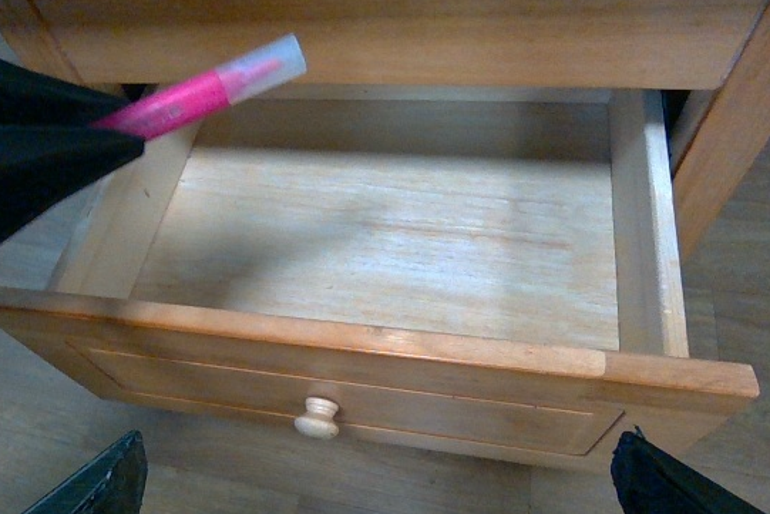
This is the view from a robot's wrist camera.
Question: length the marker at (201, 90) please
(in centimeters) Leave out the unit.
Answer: 8.1

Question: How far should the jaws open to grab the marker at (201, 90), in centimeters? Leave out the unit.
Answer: 1.6

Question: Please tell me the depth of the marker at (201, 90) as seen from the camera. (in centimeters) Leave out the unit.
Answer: 22.8

